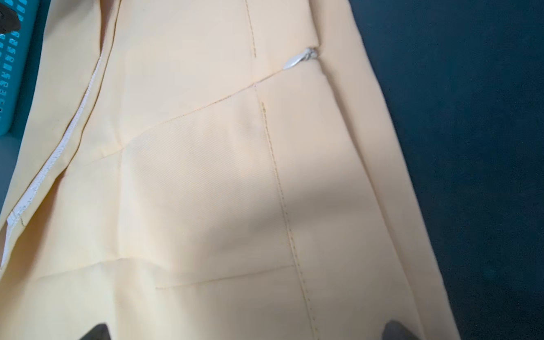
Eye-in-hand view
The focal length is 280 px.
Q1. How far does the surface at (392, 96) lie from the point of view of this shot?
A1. Estimated at 11.7 centimetres.

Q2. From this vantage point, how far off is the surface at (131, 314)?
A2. The camera is 14.5 centimetres from the surface at (131, 314).

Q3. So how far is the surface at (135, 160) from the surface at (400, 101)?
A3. I get 14.5 centimetres.

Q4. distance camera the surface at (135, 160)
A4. That's 16.4 centimetres.

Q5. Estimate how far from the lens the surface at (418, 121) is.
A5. Maybe 11.1 centimetres.

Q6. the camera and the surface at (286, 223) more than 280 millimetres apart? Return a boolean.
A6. false

